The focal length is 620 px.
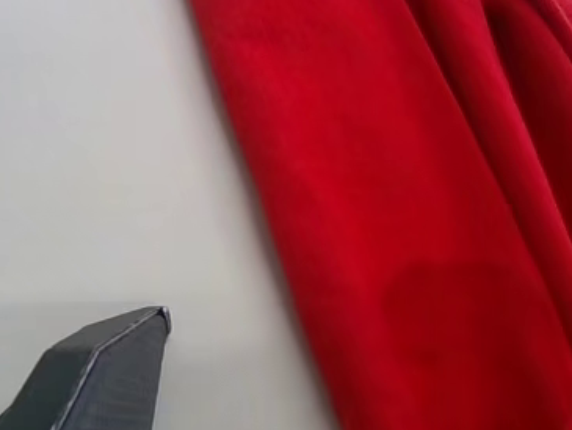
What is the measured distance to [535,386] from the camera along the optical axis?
0.357 feet

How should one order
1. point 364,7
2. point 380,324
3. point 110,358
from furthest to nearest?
1. point 364,7
2. point 380,324
3. point 110,358

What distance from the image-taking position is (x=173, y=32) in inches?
5.71

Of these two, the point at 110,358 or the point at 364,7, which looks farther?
the point at 364,7

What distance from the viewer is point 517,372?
111 mm

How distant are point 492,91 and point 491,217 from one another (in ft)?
0.12

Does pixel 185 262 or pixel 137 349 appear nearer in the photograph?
pixel 137 349

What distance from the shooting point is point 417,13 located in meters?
0.16

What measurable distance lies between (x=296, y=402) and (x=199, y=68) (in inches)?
2.93

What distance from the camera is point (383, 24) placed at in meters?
0.15

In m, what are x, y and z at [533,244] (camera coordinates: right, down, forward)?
(0.052, 0.006, 0.127)

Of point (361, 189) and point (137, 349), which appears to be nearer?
point (137, 349)

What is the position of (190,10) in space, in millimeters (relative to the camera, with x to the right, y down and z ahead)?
(-22, -46, 146)

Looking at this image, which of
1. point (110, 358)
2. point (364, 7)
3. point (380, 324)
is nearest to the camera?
point (110, 358)

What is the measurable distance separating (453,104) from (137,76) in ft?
0.24

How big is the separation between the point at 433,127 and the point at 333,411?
68mm

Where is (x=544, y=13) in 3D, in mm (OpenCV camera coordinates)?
(69, -53, 166)

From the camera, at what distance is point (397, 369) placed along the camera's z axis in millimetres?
106

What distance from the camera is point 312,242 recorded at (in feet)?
0.37

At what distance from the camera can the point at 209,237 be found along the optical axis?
125mm

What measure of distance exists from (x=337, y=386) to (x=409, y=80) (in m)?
0.08

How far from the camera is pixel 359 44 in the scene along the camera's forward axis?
14.8 cm
